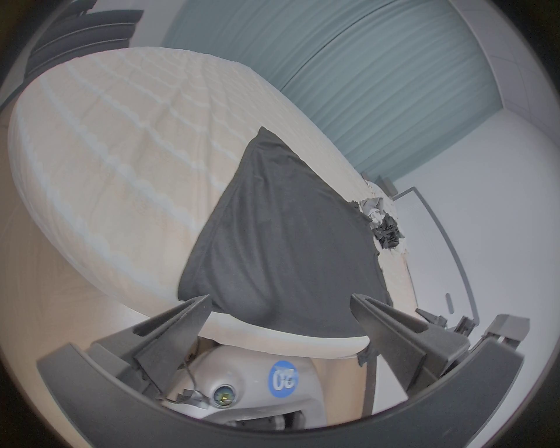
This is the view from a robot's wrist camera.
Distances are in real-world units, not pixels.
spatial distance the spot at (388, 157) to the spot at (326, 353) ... 204.8 centimetres
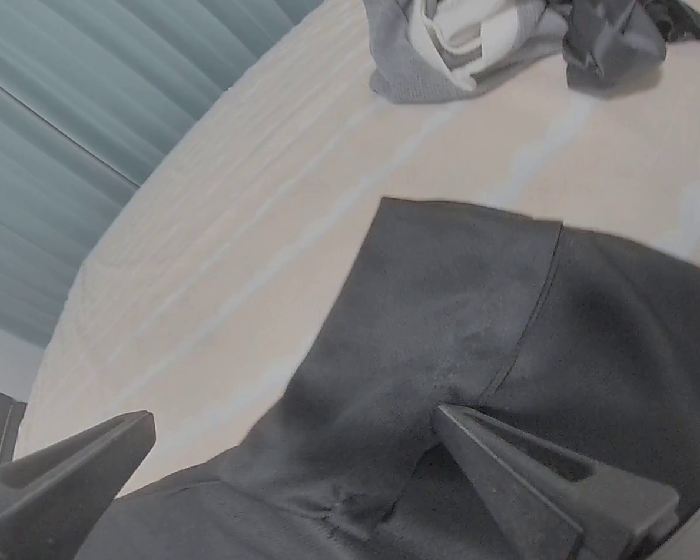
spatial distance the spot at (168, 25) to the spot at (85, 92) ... 44.6 centimetres
